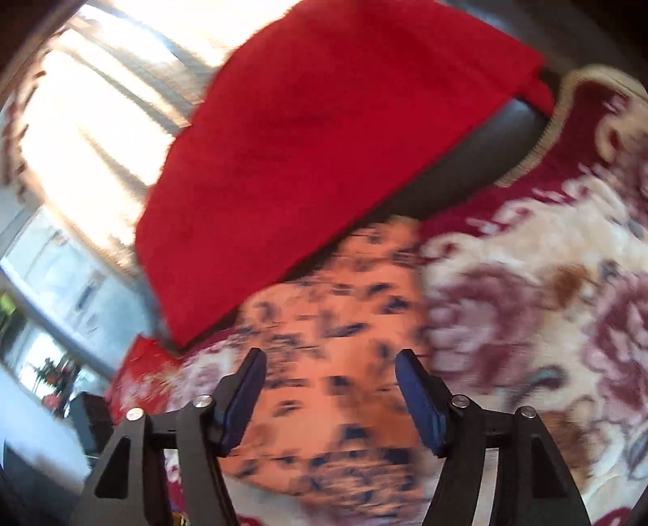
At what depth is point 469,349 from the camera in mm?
179

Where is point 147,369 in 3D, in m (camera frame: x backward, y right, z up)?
(-0.588, -0.554, -0.269)

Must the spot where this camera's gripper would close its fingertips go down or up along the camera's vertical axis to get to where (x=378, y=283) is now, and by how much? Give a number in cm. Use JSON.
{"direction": "up", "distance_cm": 3.5}

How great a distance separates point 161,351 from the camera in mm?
661

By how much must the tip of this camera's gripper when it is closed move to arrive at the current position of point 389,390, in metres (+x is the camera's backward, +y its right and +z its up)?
(-0.025, 0.041, -0.036)

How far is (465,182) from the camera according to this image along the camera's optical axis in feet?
1.004

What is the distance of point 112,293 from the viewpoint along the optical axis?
3.517 feet

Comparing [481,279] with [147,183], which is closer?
[481,279]

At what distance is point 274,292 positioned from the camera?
32.9 centimetres

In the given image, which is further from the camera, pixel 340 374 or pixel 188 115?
pixel 188 115

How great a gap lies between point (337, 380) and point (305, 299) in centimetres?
11.5

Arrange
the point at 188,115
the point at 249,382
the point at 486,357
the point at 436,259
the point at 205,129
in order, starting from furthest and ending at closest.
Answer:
the point at 188,115, the point at 205,129, the point at 436,259, the point at 486,357, the point at 249,382

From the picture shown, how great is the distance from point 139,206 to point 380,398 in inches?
48.11

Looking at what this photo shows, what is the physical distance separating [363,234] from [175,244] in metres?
0.575

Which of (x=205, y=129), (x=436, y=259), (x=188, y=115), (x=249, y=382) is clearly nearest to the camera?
(x=249, y=382)

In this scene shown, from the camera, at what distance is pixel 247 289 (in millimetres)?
549

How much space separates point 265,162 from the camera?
41.6 centimetres

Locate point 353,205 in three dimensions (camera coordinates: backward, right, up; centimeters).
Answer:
(-38.8, 4.2, 12.5)

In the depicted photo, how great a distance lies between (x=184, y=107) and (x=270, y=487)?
992mm

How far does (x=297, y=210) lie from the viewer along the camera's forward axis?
16.95 inches

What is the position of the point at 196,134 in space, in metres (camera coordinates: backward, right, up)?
(-0.457, -0.311, 0.352)

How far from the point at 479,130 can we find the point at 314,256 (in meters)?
0.356

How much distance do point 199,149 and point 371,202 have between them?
42.6cm

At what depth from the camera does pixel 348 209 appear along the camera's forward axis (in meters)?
0.394

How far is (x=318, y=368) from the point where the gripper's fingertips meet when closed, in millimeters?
82

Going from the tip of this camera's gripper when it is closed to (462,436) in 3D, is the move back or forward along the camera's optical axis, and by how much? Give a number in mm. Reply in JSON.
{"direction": "back", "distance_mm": 76}
